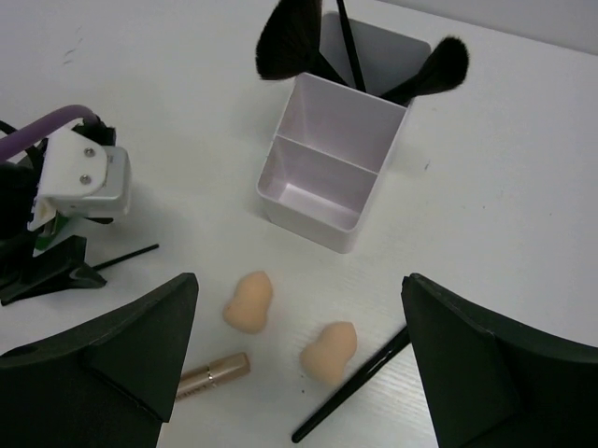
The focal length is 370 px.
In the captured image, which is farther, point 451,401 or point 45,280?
point 45,280

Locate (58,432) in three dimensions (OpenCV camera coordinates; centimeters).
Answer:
(-4.5, 3.7, 6.6)

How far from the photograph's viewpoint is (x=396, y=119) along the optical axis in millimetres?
295

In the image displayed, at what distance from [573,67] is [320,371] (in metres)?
0.444

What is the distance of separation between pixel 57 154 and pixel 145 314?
0.168m

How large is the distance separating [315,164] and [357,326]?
0.153 m

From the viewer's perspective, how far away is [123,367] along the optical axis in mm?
89

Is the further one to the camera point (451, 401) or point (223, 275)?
point (223, 275)

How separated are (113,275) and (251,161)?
0.604 feet

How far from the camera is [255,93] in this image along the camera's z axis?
434mm

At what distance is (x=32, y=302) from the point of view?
1.190ft

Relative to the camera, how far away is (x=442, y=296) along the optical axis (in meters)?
0.114

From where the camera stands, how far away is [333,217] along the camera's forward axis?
373mm

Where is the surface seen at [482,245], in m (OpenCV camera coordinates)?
(0.174, 0.016, 0.359)

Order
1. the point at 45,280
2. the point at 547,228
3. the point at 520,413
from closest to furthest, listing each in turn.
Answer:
1. the point at 520,413
2. the point at 45,280
3. the point at 547,228

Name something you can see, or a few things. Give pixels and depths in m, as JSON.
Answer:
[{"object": "rose-gold tube", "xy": [213, 372], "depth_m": 0.315}, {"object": "black brush", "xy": [359, 377], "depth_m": 0.319}, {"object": "white box", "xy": [327, 168], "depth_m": 0.318}]

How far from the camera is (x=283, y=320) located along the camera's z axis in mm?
345

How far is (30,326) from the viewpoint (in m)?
0.355
